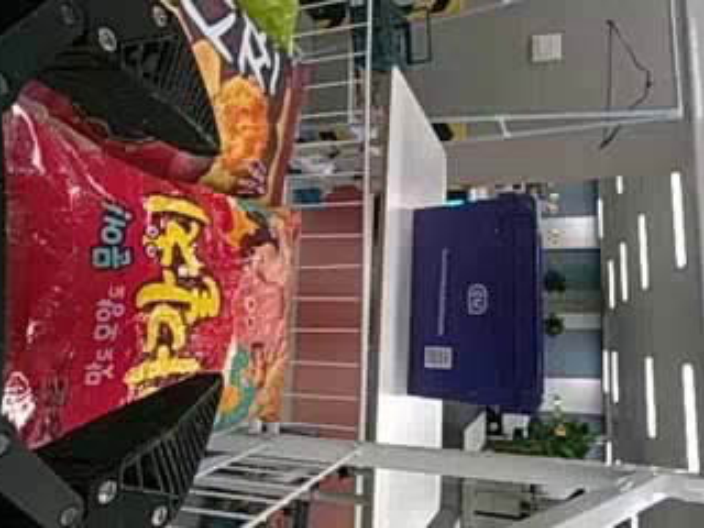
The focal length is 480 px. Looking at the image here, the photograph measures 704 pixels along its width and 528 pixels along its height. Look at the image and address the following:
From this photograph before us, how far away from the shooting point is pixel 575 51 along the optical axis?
76.76 inches

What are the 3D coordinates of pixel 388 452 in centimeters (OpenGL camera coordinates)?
(2.9, -14.7, -37.2)

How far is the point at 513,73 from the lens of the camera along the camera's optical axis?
2057 millimetres

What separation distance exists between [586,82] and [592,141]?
0.27 meters

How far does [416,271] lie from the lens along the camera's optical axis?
1257 mm

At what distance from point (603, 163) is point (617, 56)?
51.4cm

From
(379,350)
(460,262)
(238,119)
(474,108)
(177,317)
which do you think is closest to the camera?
(177,317)

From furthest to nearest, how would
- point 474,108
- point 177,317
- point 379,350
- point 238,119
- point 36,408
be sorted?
point 474,108, point 379,350, point 238,119, point 177,317, point 36,408

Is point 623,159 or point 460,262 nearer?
point 460,262

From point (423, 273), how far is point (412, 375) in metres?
0.26

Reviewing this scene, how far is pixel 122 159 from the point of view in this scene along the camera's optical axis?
250 mm

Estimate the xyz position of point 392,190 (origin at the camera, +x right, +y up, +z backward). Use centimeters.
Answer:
(10.3, 18.1, -117.4)

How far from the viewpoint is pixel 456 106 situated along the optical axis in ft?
7.05

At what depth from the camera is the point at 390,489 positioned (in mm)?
1107

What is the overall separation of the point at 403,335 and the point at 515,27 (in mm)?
1657

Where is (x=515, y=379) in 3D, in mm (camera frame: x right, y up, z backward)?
(383, -270, -1077)

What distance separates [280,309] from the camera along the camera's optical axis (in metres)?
0.35

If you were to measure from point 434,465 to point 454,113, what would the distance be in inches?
79.59

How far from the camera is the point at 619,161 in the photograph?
7.038 feet

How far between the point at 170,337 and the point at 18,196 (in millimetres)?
94

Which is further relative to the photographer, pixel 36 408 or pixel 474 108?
pixel 474 108

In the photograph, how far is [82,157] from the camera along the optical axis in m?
0.23

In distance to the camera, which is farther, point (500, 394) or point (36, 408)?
point (500, 394)
